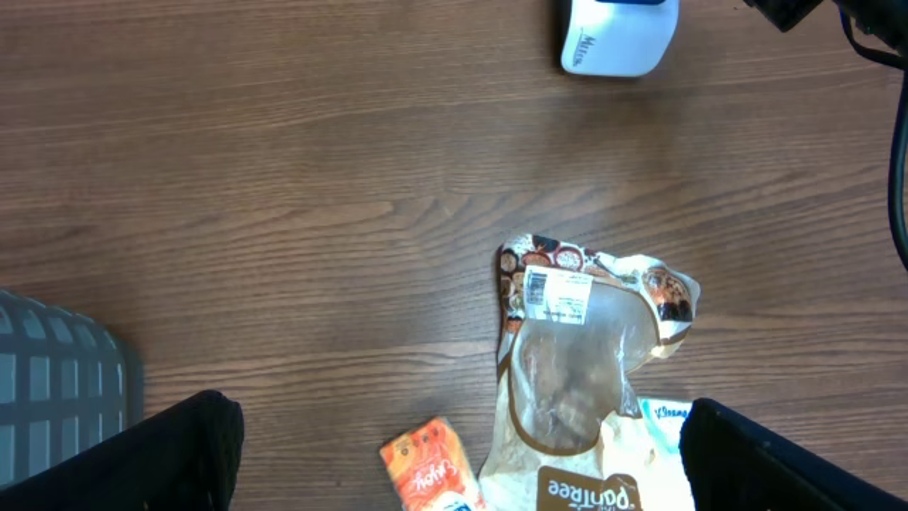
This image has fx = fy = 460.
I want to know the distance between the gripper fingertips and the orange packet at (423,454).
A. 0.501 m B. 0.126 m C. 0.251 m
C

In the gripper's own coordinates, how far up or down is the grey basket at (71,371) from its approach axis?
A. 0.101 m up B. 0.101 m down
B

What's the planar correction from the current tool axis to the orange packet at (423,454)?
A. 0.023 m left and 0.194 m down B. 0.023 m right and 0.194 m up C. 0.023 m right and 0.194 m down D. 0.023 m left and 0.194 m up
A

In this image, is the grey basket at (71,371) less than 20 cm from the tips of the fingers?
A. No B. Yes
A

